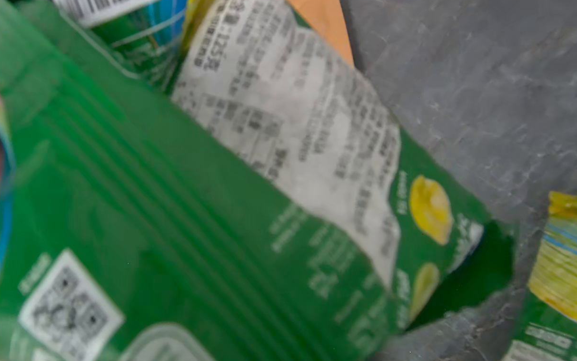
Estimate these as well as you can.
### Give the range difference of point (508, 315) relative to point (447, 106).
-3.6 cm

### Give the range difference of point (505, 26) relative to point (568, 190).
2.9 cm

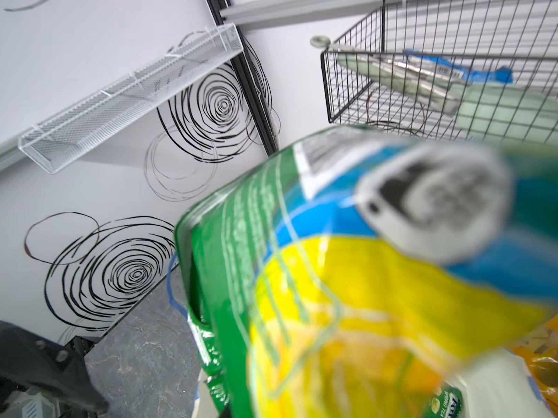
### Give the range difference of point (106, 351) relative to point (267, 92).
-13.9 cm

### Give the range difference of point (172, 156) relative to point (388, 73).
40.4 cm

